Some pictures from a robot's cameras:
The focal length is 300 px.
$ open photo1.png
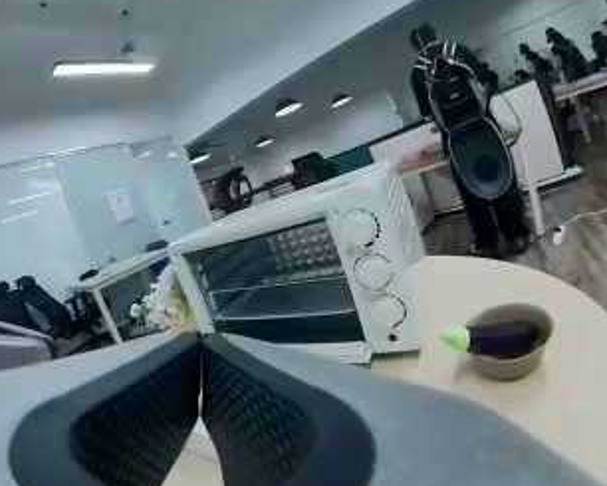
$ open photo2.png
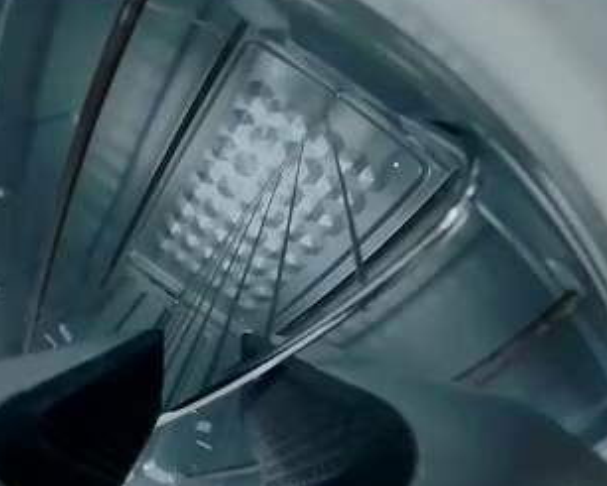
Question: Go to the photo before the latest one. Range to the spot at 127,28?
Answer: 2.87 m

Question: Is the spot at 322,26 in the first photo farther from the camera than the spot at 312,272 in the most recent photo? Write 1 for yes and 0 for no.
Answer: 1

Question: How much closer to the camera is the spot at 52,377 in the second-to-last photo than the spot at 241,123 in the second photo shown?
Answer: 0.19 m

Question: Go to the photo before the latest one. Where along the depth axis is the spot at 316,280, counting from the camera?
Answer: 0.50 m

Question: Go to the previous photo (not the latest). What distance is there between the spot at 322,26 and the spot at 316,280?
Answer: 3.60 m

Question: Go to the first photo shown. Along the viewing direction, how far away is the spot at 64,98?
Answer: 3.02 m

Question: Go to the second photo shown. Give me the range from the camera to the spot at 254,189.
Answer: 0.29 m

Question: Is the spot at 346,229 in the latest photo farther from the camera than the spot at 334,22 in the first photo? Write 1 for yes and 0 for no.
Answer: 0

